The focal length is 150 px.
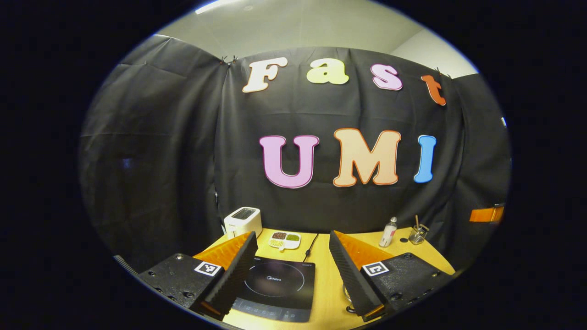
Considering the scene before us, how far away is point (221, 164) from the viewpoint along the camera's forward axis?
0.870 meters

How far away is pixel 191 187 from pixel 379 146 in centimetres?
110.1

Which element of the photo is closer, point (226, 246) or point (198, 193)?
point (226, 246)

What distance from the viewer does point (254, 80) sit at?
2.635ft

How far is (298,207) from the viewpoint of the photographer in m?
0.786

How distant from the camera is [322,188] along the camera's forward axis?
75.8 centimetres

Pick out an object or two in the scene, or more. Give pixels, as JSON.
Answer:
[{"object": "induction cooktop", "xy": [278, 286]}]

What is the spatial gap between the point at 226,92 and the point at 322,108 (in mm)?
699

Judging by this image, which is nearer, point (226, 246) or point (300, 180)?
point (226, 246)

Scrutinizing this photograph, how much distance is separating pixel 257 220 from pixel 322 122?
695 mm

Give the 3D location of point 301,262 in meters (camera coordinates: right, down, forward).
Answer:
(0.030, 0.408, 0.447)

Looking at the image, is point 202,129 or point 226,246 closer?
point 226,246

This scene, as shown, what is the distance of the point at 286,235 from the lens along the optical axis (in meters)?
0.720

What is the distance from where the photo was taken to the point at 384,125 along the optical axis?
2.208 feet

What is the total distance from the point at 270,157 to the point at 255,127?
0.228 meters

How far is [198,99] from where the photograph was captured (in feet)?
2.247

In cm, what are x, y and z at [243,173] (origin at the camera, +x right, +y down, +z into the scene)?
(-30.5, 4.0, 84.2)

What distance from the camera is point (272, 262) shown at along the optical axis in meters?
0.441
